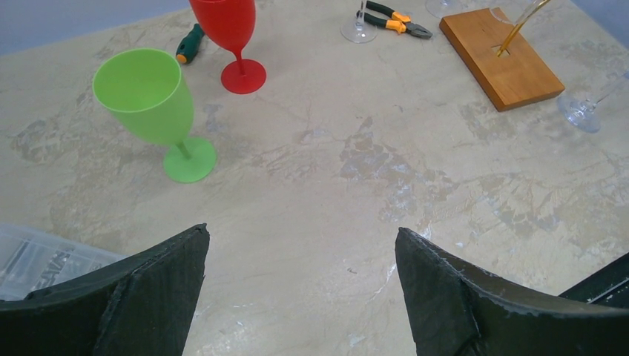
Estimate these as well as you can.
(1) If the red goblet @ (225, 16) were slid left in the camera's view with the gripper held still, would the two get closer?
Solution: no
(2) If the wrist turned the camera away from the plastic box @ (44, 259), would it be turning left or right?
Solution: right
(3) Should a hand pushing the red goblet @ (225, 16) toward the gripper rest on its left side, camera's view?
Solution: yes
